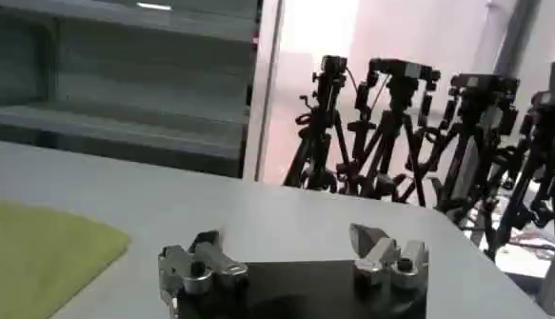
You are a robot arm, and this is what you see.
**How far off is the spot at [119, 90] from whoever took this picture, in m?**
1.36

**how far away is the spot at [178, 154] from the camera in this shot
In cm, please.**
136

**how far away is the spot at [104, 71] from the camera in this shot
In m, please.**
1.35

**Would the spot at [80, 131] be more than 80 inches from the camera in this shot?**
No

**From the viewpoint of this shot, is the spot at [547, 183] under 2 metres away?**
Yes

